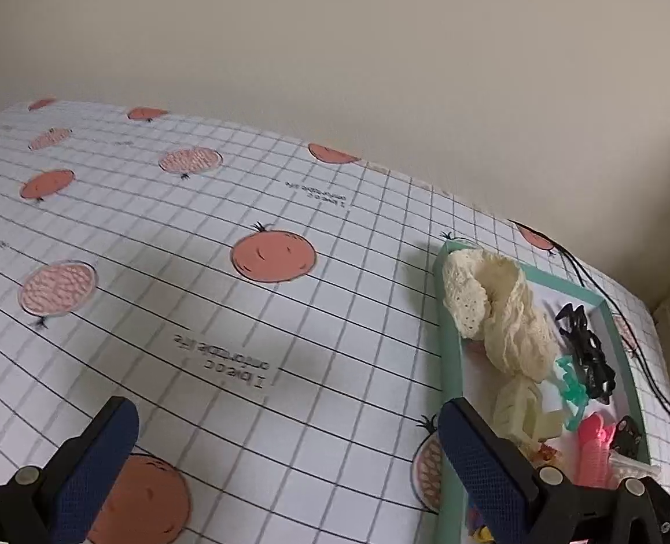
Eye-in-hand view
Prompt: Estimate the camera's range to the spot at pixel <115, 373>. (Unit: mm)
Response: Seen from the camera, the spot at pixel <115, 373> lies at a depth of 188 mm.

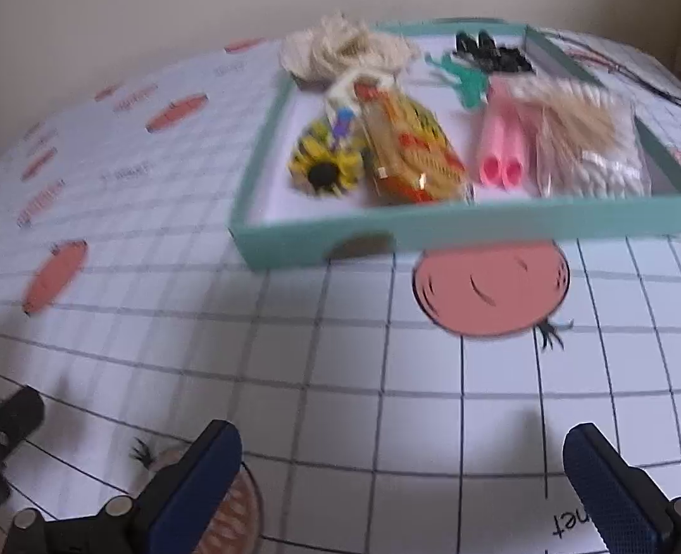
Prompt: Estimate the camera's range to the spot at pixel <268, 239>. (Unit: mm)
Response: Seen from the camera, the spot at pixel <268, 239> lies at a depth of 164 mm.

